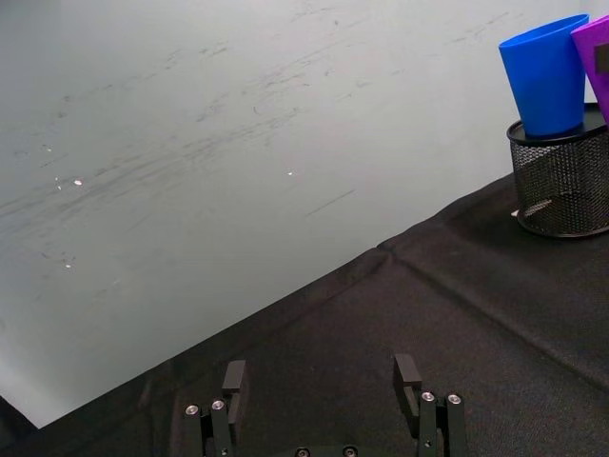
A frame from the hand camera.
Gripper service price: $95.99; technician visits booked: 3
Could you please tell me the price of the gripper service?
The gripper service price is $95.99.
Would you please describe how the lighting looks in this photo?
The pale wall is evenly lit, while the black cloth looks quite dark.
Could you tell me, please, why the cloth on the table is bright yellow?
It isn't yellow; the cloth is black.
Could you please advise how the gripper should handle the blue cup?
Grip it gently by its sides so that it isn't squashed or knocked against the purple object beside it.
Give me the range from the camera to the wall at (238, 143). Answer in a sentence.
It's about 64.9 cm away.
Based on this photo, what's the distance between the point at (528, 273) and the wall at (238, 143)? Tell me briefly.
About 48.7 cm.
